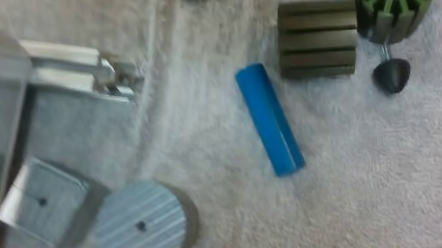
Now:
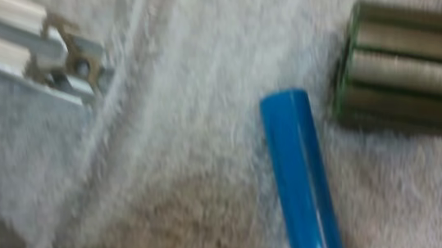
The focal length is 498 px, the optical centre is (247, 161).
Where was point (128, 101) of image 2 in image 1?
[155, 93]
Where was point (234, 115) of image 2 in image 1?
[222, 88]
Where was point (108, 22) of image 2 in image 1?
[136, 49]
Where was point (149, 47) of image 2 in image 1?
[163, 59]
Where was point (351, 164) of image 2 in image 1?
[300, 102]
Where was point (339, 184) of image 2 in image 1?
[295, 116]
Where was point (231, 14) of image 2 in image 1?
[209, 28]
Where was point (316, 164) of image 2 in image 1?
[274, 103]
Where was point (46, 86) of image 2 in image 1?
[106, 94]
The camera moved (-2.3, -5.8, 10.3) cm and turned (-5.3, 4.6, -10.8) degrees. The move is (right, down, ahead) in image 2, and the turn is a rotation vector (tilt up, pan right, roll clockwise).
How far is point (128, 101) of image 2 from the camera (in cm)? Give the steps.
Same point in image 1: (155, 93)
Lens distortion: small
With the camera's turn undone = (155, 93) rotated by (5.3, -4.6, 10.8) degrees = (130, 23)
Shift in y = 23 - 101 = -78 px
Pixels from centre = 23 - 161 = -138 px
Depth = (focal length × move down - pixels from centre × move ahead) / shift = (498 × (-5.8) - (-138) × 10.3) / (-78) = (-2888.4 - (-1421.4)) / (-78) = -1467 / (-78) = 18.8 cm
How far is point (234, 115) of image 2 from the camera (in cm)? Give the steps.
Same point in image 1: (222, 88)
Lens distortion: small
With the camera's turn undone = (222, 88) rotated by (5.3, -4.6, 10.8) degrees = (200, 32)
Shift in y = 32 - 115 = -83 px
Pixels from centre = 32 - 161 = -129 px
Depth = (focal length × move down - pixels from centre × move ahead) / shift = (498 × (-5.8) - (-129) × 10.3) / (-83) = (-2888.4 - (-1328.7)) / (-83) = -1559.7 / (-83) = 18.8 cm
